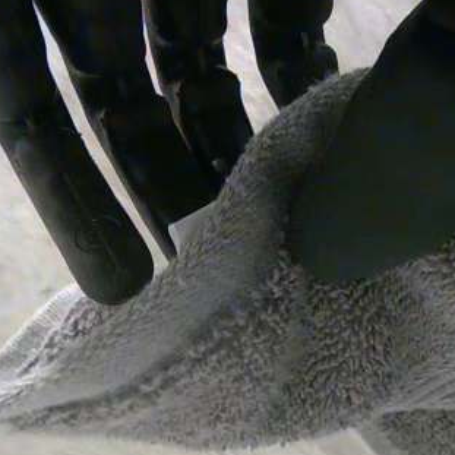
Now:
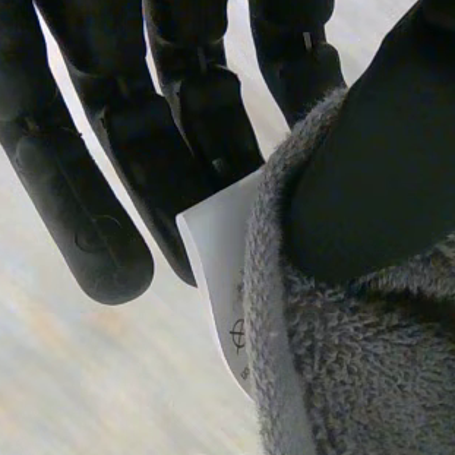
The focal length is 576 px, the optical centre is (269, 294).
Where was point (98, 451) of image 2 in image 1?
out of view
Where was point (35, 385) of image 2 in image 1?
out of view
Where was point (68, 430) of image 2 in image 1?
out of view
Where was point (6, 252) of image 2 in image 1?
out of view
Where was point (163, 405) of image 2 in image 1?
out of view
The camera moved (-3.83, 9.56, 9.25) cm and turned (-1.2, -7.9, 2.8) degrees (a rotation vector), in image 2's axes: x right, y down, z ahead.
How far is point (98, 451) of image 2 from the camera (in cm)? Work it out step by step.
Same point in image 1: out of view, so can't triangulate
Depth by eye ~ 57.9 cm
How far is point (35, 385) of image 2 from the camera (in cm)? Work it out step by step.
Same point in image 1: out of view, so can't triangulate
Depth by eye ~ 58.2 cm
